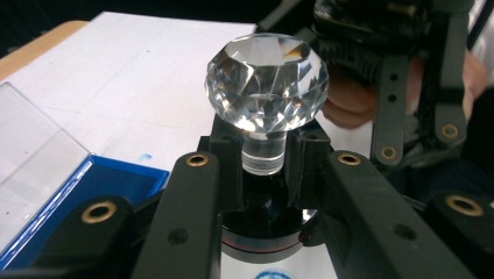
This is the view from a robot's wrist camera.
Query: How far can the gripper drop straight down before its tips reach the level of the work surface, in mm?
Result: 124 millimeters
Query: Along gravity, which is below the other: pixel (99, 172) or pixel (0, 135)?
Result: Pixel (99, 172)
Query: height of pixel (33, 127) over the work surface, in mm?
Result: 55 millimeters
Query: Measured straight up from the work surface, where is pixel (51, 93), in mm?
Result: 0 millimeters
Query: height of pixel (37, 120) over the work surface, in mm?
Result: 59 millimeters
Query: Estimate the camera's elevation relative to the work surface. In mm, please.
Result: 200 millimeters
